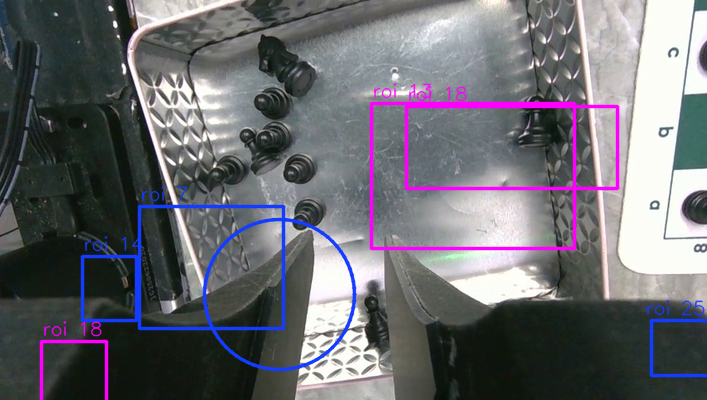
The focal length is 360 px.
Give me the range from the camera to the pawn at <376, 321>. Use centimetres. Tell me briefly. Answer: Looks like 19.9 centimeters.
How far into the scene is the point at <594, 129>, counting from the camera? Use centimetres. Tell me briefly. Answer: 13.5 centimeters.
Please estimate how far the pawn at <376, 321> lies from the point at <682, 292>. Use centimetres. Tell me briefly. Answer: The distance is about 16.9 centimeters.
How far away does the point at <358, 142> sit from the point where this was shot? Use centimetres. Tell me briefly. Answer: About 19.0 centimeters.
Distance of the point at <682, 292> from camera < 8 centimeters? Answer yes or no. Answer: No
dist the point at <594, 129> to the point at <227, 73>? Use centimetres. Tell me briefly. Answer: That's roughly 16.9 centimeters.
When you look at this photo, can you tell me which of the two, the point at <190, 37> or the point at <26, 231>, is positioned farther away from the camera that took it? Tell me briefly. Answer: The point at <26, 231> is deeper.
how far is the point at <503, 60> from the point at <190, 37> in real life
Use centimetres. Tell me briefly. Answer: Estimated: 14.8 centimeters.
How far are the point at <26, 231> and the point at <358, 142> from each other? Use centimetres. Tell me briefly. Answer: Around 20.5 centimeters, point to point.
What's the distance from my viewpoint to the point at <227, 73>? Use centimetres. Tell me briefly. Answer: Somewhere near 18.6 centimeters.
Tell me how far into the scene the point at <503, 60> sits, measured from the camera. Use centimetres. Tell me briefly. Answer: Close to 17.5 centimeters.
